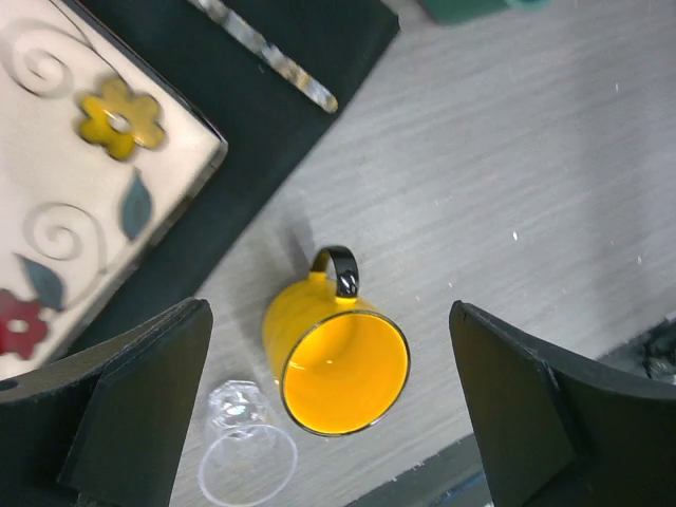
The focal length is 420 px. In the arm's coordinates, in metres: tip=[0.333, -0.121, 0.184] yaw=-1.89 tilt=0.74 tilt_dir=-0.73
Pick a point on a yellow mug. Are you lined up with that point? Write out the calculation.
Yellow mug: at (338, 359)
Spot straight below the gripper: (252, 233)
Gap right in the picture ~ 0.064 m
Gap up in the picture ~ -0.107 m
Picture right, in the arm's axes = (cos(yaw), sin(yaw)) = (cos(-1.89), sin(-1.89)) = (-0.314, -0.949)
Picture up, in the arm's axes = (-sin(yaw), cos(yaw)) = (0.949, -0.314)
Move = gap right * picture right + gap up * picture up = 0.064 * (-0.314, -0.949) + (-0.107) * (0.949, -0.314) = (-0.122, -0.027) m
Goal = tip + move = (0.333, -0.121) + (-0.122, -0.027) = (0.211, -0.148) m
Distance to move = sqrt((-0.122)**2 + (-0.027)**2) = 0.125 m
Lined up (within 0.02 m)? 0.125 >= 0.02, so no
